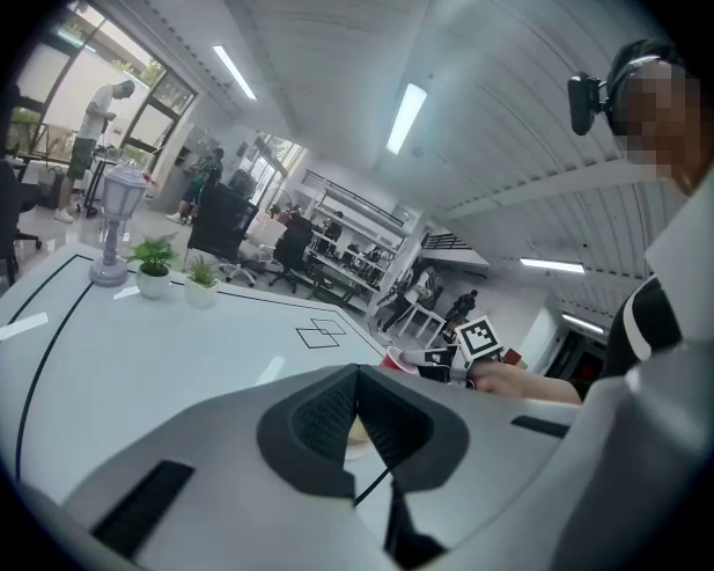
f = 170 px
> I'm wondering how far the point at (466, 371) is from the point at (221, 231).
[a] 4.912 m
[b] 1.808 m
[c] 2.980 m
b
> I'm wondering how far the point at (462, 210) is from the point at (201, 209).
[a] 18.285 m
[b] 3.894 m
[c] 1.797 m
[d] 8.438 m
b
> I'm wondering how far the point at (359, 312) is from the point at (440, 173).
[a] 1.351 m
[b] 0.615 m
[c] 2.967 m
c
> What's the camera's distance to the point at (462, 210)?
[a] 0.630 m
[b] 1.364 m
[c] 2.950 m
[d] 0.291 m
c
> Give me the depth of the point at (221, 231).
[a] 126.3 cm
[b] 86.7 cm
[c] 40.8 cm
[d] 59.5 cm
a
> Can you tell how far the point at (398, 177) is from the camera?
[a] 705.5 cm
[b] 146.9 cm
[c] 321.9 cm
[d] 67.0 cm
c
